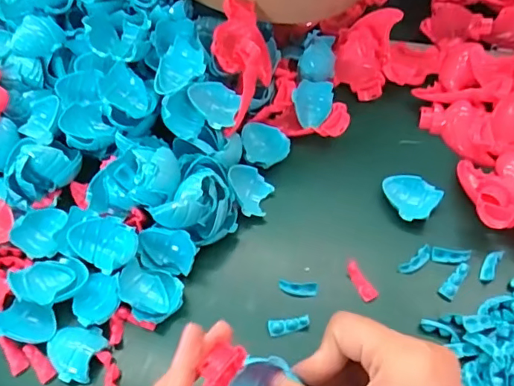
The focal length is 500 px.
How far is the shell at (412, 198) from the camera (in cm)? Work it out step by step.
Endpoints: (382, 192), (443, 192)
Real size ≈ 4.9 cm
Size in the image = 443 − 382 = 61 px
Distance from the camera = focal length × real size ÷ size in the image = 500 × 4.9 ÷ 61 = 40.2 cm
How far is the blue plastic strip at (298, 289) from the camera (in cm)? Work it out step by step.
Endpoints: (278, 286), (317, 290)
Real size ≈ 2.9 cm
Size in the image = √((317 − 278)² + (290 − 286)²) = 39 px
Distance from the camera = focal length × real size ÷ size in the image = 500 × 2.9 ÷ 39 = 37.2 cm
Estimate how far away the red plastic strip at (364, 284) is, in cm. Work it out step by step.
Endpoints: (348, 261), (375, 299)
Real size ≈ 3.5 cm
Size in the image = √((375 − 348)² + (299 − 261)²) = 47 px
Distance from the camera = focal length × real size ÷ size in the image = 500 × 3.5 ÷ 47 = 37.2 cm
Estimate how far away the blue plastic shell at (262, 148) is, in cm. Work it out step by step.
Endpoints: (242, 144), (290, 144)
Real size ≈ 4.2 cm
Size in the image = 290 − 242 = 48 px
Distance from the camera = focal length × real size ÷ size in the image = 500 × 4.2 ÷ 48 = 43.8 cm
